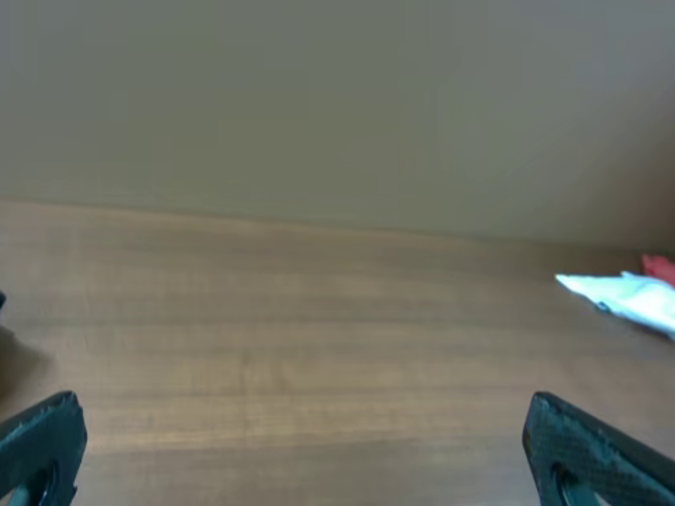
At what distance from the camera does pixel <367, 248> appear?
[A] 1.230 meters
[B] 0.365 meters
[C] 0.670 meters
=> C
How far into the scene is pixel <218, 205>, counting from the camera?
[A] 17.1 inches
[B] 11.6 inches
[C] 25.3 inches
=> C
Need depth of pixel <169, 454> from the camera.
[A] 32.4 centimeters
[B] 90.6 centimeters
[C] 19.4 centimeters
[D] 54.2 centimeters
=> A
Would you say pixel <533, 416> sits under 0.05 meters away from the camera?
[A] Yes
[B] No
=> B
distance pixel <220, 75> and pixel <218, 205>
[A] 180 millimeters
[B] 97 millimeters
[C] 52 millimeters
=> A
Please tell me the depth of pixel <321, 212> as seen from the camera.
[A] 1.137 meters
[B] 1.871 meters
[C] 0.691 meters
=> C
